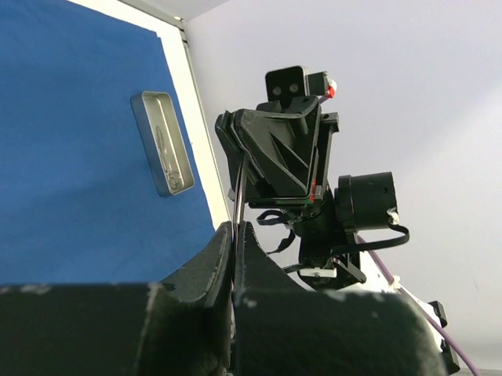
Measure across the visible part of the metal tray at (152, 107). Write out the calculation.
True span ≈ 20.6 cm
Edges: (148, 92), (178, 193)
Span in the image = √((178 - 148)² + (193 - 92)²) = 105 px
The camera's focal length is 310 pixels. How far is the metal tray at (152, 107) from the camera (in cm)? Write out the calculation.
Distance = focal length · true span / span in the image = 310 · 20.6 / 105 = 60.8 cm
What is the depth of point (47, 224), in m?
0.390
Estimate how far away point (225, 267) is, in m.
0.090
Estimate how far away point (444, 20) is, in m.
0.636
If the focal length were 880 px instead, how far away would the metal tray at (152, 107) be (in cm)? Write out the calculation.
Distance = focal length · true span / span in the image = 880 · 20.6 / 105 = 172.6 cm
